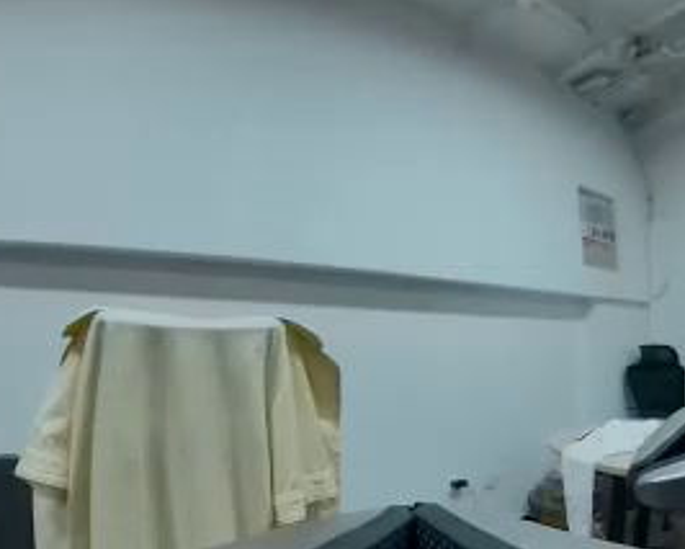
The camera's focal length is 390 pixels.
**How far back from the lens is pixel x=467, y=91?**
7.3 ft

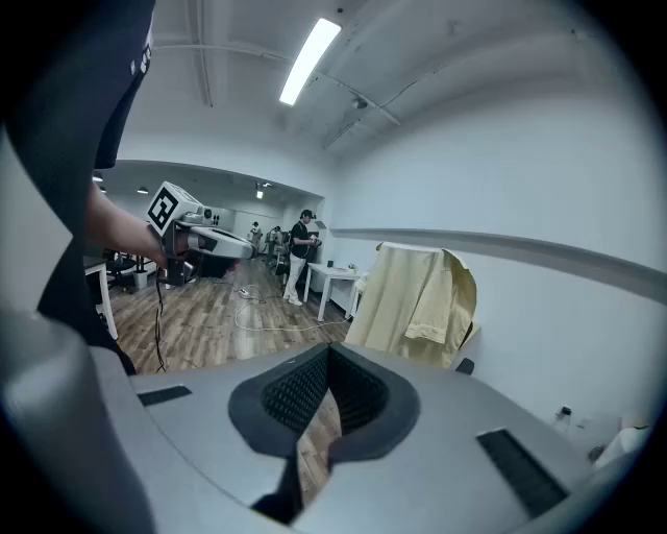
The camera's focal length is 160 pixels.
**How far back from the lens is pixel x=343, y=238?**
9.9 ft

